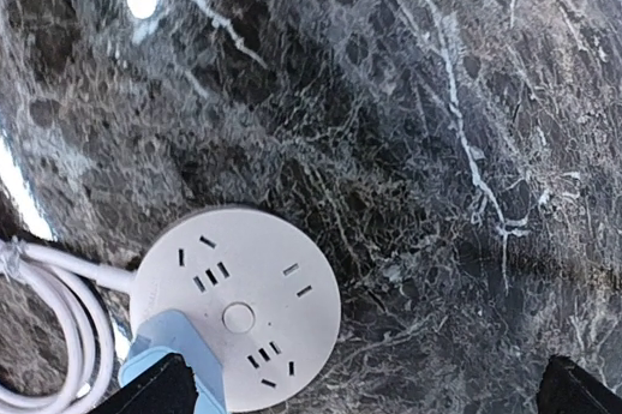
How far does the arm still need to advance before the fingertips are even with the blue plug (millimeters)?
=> 38 mm
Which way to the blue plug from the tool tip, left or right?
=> left
